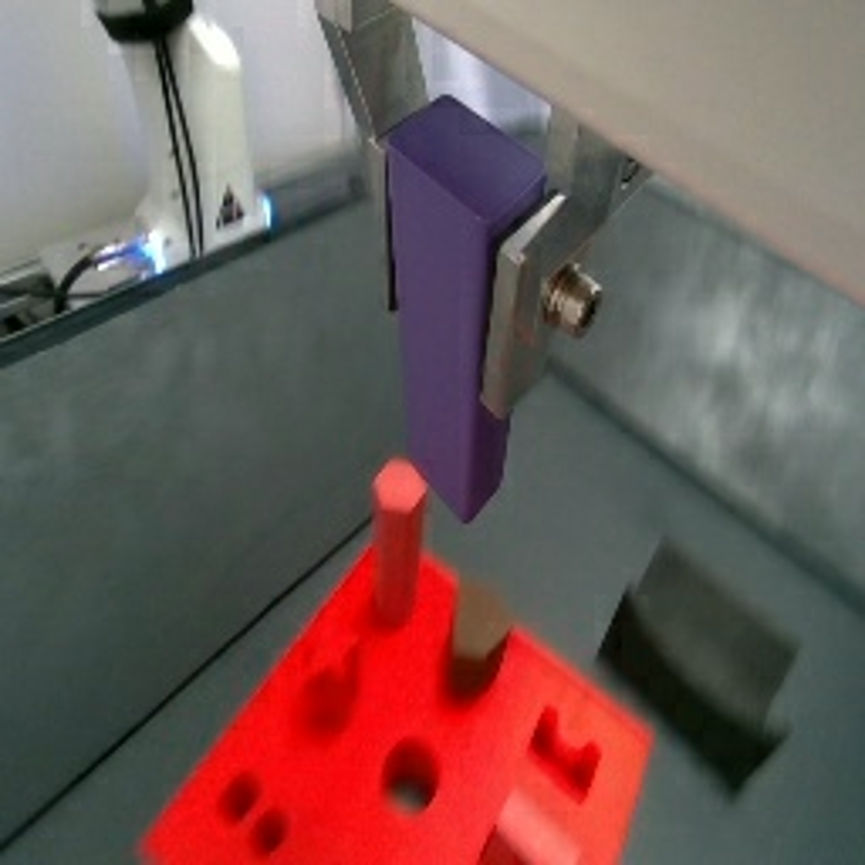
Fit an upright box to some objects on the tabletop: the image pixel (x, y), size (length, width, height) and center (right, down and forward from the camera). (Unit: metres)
- black curved block: [701, 657], [0.117, 0.109, 0.065], [0.217, 0.129, 0.425] m

